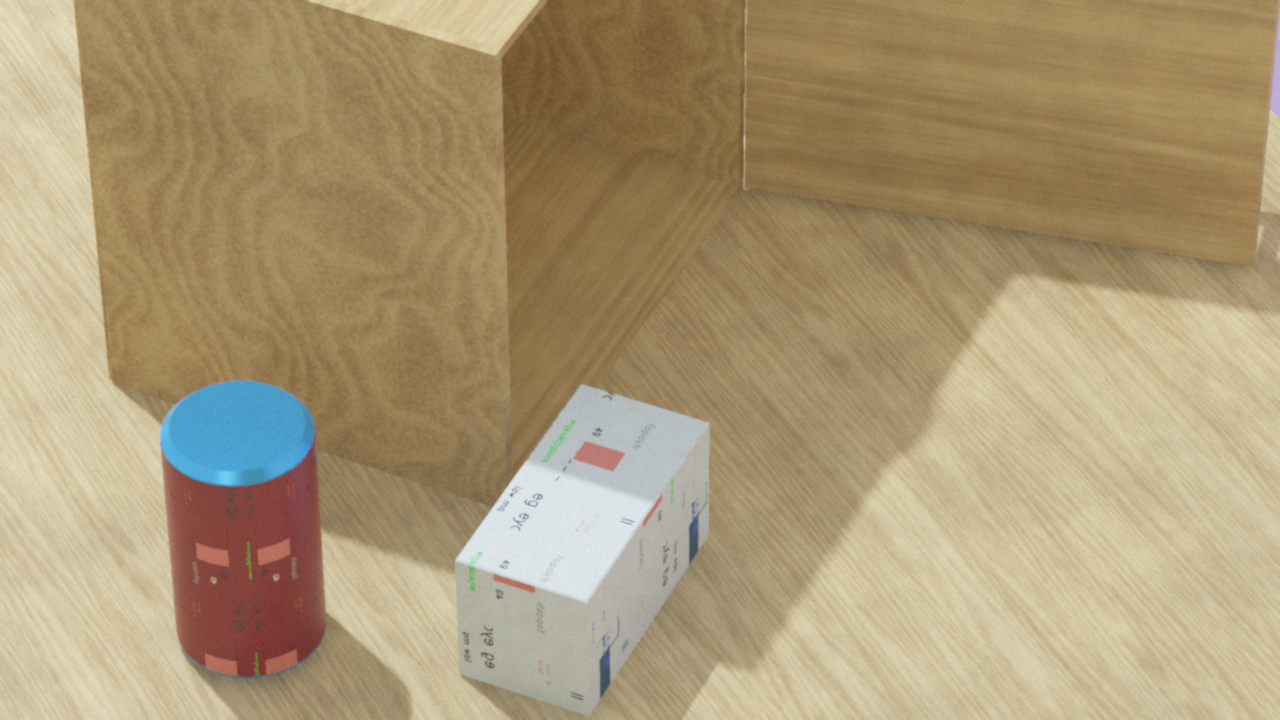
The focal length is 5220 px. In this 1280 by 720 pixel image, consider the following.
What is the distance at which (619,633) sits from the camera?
2265 mm

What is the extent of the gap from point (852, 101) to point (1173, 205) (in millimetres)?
160

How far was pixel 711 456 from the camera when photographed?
7.825ft

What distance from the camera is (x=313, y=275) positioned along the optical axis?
7.607ft

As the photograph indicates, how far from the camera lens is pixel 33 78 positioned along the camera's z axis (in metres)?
2.60

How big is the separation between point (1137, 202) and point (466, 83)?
0.41 meters

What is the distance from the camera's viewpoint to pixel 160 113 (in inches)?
90.48

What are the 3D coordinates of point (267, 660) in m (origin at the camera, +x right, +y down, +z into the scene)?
(-0.162, 0.131, 2.267)

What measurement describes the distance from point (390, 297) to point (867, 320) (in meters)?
0.27

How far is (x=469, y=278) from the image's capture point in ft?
7.47

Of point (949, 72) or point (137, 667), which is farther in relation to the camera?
point (949, 72)

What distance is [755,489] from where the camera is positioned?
2.37 meters

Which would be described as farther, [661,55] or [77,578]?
[661,55]

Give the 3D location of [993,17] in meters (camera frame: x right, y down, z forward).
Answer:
(0.164, -0.159, 2.423)

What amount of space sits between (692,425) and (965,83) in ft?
0.84

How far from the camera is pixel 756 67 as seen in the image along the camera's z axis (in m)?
2.48

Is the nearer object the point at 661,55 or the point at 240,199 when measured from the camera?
the point at 240,199
